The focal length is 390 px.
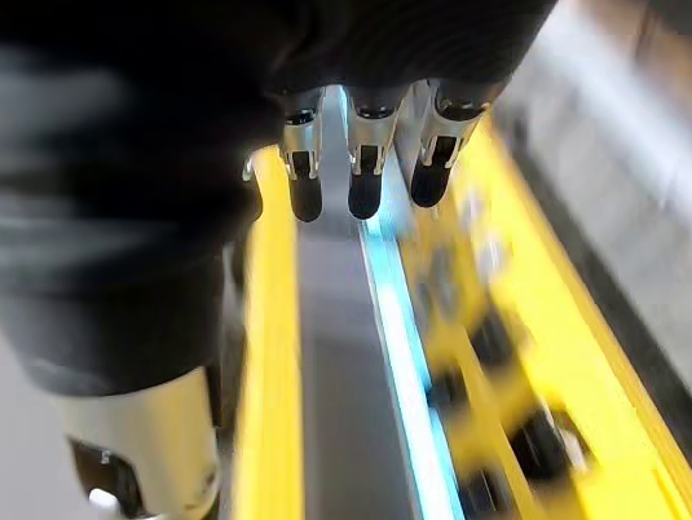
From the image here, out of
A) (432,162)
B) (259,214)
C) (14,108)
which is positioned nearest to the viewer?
(14,108)

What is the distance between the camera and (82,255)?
1.99 inches

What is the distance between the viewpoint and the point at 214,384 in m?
0.084

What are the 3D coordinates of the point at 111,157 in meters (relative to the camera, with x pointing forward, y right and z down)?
(0.047, -0.028, -0.012)

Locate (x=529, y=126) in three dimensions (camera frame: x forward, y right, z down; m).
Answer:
(0.982, 0.446, -0.326)

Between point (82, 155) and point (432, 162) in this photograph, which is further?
point (432, 162)

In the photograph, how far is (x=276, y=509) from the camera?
40.2 cm

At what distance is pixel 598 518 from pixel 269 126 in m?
0.650

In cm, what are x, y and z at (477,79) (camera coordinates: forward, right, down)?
(7.7, 2.5, -3.4)

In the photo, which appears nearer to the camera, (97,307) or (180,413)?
(97,307)

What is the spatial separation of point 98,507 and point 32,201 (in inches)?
3.14

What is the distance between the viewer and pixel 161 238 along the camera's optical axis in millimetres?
54

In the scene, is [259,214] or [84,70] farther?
[259,214]

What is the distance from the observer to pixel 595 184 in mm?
778

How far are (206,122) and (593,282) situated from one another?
2.811ft

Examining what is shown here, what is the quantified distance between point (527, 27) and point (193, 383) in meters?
0.091

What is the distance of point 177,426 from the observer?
0.080 m

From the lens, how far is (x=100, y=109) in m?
0.044

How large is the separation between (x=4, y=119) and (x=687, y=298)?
0.783m

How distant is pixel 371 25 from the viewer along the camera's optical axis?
62 mm

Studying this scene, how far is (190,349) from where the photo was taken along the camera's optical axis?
0.071 m

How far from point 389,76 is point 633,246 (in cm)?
78.6

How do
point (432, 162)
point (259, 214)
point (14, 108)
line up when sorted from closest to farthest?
point (14, 108) → point (259, 214) → point (432, 162)
